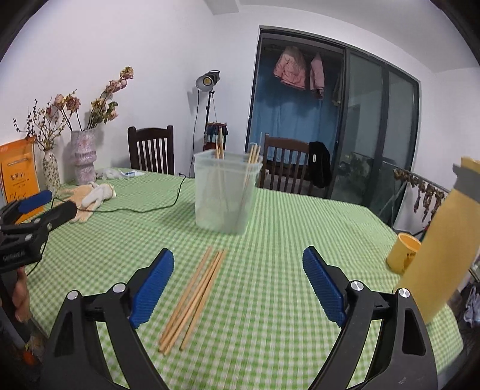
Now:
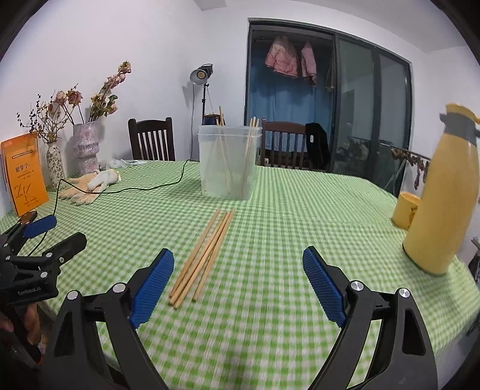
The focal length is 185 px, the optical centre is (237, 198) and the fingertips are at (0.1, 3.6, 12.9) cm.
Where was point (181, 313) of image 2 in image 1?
[170, 360]
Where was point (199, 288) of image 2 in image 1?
[187, 336]
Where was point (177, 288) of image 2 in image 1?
[166, 335]
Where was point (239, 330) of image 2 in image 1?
[220, 379]
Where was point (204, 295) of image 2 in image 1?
[190, 344]
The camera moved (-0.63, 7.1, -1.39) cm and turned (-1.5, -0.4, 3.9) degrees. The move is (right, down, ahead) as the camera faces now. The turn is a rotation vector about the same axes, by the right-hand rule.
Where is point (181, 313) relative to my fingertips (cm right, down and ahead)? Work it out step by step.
Match in image 1: (170, 360)
Lens distortion: too large to triangulate
Estimated depth ≈ 16.6 cm
Right of the camera ≈ -6.1 cm
Down from the camera ≈ 12.5 cm
From the fingertips = (right, down, depth) - fingertips = (-6.1, 12.5, 16.6) - (0.1, 3.6, 12.9) = (-6.2, 8.9, 3.7) cm
Between the fingers? no
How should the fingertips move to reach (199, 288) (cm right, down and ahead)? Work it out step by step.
Match in image 1: (187, 336)
Lens distortion: too large to triangulate
Estimated depth ≈ 20.2 cm
Right of the camera ≈ -4.6 cm
Down from the camera ≈ 10.8 cm
From the fingertips = (right, down, depth) - fingertips = (-4.6, 10.8, 20.2) - (0.1, 3.6, 12.9) = (-4.7, 7.2, 7.3) cm
Between the fingers? no
